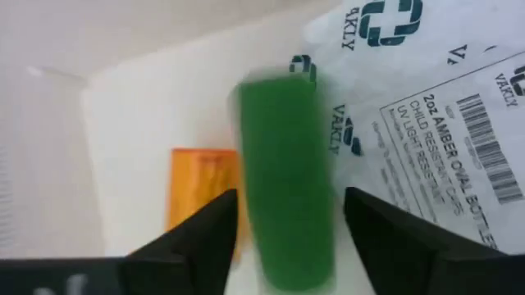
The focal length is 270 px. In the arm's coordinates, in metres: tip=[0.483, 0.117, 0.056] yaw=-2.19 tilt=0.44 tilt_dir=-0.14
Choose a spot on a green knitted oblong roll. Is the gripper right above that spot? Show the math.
Green knitted oblong roll: at (285, 160)
Where the gripper would land: (291, 195)
Gap right in the picture: about -0.002 m
Gap up in the picture: about 0.015 m
Picture right, in the arm's axes = (cos(yaw), sin(yaw)) = (cos(-2.19), sin(-2.19)) = (-0.580, -0.814)
Picture up, in the arm's axes = (-sin(yaw), cos(yaw)) = (0.814, -0.580)
Move = gap right * picture right + gap up * picture up = -0.002 * (-0.580, -0.814) + 0.015 * (0.814, -0.580) = (0.013, -0.007) m
New position = tip + move = (0.483, 0.117) + (0.013, -0.007) = (0.496, 0.110) m
Distance to move = sqrt(0.013^2 + (-0.007)^2) = 0.015 m
Lined up (within 0.02 m)? 0.015 < 0.02, so yes
